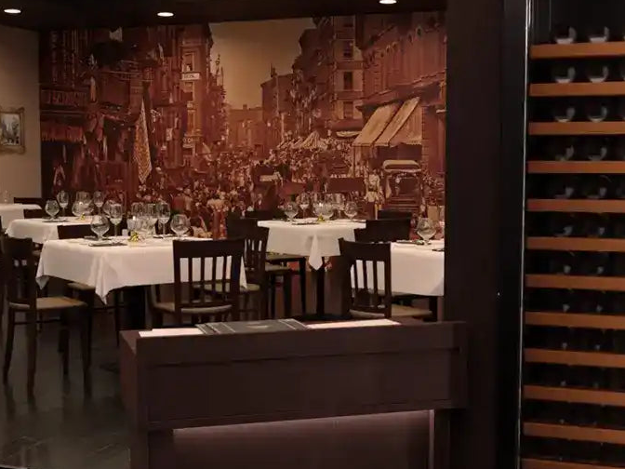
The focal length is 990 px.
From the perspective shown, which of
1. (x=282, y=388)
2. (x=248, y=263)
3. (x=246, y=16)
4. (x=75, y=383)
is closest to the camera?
(x=282, y=388)

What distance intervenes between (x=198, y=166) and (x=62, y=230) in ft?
16.6

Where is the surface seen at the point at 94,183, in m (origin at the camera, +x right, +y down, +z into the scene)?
(-2.81, -0.65, 12.68)

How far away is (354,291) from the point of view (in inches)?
247

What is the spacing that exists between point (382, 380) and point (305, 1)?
799 cm

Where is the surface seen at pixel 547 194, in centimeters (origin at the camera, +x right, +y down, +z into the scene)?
(71, -12, 298)

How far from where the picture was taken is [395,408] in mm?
2734

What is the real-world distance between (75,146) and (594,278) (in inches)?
424

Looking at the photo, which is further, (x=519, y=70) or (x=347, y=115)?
(x=347, y=115)

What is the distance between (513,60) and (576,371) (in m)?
0.96

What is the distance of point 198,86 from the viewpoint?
1194 cm

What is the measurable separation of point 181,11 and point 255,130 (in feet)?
5.55

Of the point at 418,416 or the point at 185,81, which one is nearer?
the point at 418,416

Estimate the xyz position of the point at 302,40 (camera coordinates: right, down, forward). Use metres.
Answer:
(-0.11, -2.25, 11.45)

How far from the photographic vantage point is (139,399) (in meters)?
2.48

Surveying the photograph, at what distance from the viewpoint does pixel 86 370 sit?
5865mm

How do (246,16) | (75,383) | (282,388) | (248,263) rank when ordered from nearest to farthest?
1. (282,388)
2. (75,383)
3. (248,263)
4. (246,16)

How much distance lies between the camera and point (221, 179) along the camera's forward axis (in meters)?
12.0

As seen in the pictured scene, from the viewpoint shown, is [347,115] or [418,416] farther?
[347,115]

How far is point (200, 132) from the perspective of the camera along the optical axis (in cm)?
1202

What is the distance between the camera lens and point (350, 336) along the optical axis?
2664mm

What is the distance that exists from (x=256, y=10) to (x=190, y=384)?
8795 millimetres

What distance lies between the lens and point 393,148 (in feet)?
36.5
